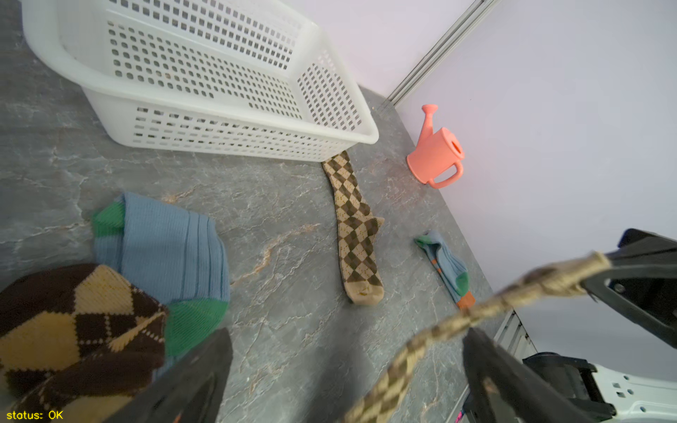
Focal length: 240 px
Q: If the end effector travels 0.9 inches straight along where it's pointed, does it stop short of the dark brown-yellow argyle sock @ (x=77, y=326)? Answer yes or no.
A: Yes
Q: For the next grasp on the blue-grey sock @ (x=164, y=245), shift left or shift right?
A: Left
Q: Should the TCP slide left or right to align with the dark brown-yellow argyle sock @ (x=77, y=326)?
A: Left
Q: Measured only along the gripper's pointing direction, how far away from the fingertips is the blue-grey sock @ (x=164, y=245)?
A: Approx. 4.2 inches
